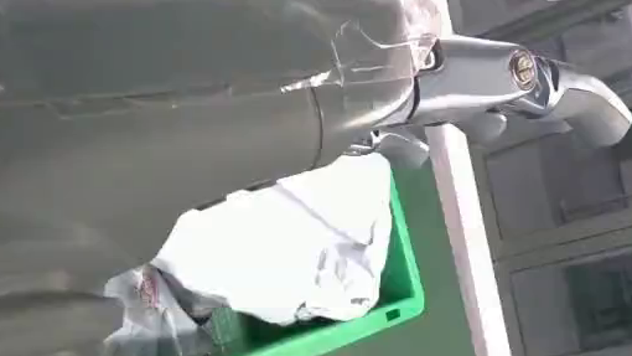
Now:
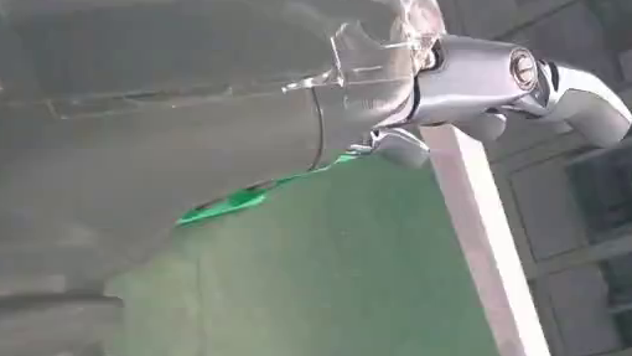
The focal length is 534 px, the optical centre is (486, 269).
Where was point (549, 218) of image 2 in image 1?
[545, 319]
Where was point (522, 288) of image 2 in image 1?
out of view
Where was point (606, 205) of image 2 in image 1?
[602, 313]
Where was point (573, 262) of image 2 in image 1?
out of view
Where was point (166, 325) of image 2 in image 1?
out of view
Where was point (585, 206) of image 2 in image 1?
[581, 311]
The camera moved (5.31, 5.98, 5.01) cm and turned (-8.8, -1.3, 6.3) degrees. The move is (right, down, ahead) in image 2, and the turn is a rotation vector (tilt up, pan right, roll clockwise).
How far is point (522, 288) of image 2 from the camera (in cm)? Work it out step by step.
Match in image 1: out of view, so can't triangulate
Depth ≈ 290.7 cm
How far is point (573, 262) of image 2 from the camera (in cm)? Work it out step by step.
Match in image 1: out of view, so can't triangulate
Depth ≈ 288.4 cm
